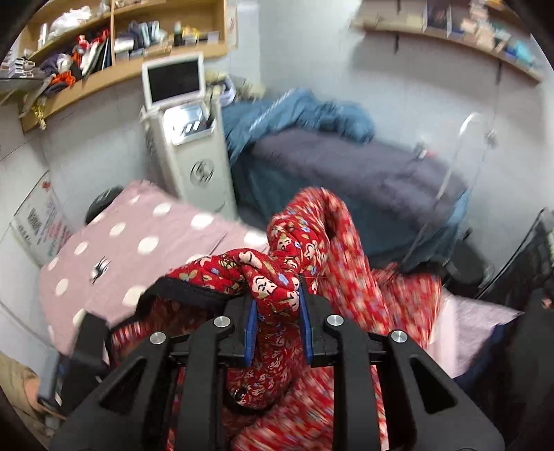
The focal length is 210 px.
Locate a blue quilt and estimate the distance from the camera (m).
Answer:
(305, 111), 1.383 m

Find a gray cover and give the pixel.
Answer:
(346, 166)

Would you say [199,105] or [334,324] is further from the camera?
[199,105]

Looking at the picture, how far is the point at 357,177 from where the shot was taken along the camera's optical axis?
2.715 feet

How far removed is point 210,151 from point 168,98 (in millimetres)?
420

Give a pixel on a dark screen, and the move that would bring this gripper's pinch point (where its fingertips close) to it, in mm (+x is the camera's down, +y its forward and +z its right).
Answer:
(174,79), offset (-805, 682, -528)

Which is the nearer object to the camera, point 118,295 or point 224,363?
point 224,363

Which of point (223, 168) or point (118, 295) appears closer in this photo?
point (118, 295)

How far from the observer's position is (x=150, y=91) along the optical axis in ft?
2.478

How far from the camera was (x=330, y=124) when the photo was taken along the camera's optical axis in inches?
50.93

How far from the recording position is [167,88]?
812 mm

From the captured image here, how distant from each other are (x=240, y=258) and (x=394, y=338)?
77mm

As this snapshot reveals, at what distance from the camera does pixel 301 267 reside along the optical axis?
11.6 centimetres

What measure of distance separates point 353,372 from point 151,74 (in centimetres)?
121.6

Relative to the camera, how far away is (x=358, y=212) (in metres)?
0.888

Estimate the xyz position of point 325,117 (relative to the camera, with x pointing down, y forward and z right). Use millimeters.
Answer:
(-764, 1299, 335)

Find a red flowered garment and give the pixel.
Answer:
[311,243]

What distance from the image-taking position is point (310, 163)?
1009 mm

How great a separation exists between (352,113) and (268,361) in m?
1.509

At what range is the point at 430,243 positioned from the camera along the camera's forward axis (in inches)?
28.15

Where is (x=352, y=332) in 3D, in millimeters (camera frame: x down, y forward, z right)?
(37, 66, 27)
